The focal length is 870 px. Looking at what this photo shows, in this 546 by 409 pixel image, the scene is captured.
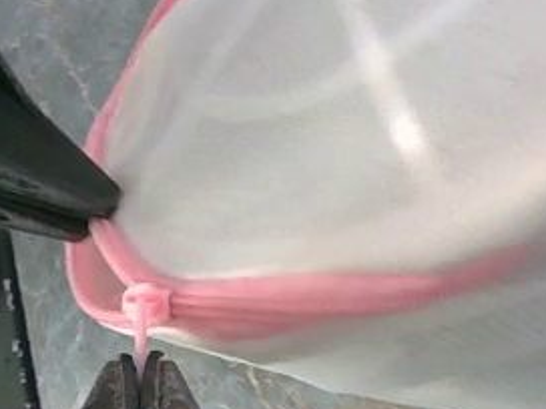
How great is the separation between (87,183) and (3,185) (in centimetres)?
1.7

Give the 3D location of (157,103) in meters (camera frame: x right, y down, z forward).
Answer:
(-0.024, -0.020, 0.175)

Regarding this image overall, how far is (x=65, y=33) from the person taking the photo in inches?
17.46

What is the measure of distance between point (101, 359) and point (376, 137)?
0.760 feet

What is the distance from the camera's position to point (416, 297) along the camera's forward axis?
139mm

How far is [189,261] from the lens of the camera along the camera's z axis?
154 mm

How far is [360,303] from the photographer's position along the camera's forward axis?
14.0 centimetres

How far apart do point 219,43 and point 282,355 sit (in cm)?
6.2

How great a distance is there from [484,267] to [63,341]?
266 millimetres

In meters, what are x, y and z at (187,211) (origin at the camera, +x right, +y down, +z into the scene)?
(-0.016, 0.001, 0.160)

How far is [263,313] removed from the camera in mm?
145

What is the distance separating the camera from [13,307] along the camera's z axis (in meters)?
0.397

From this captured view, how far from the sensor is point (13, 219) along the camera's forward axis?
0.170 m

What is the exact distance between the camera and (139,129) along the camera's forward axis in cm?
17.6

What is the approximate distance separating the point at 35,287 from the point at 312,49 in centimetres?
27.2

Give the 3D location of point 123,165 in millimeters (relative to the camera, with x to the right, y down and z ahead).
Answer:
(-31, -8, 177)

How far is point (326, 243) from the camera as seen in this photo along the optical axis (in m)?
0.145
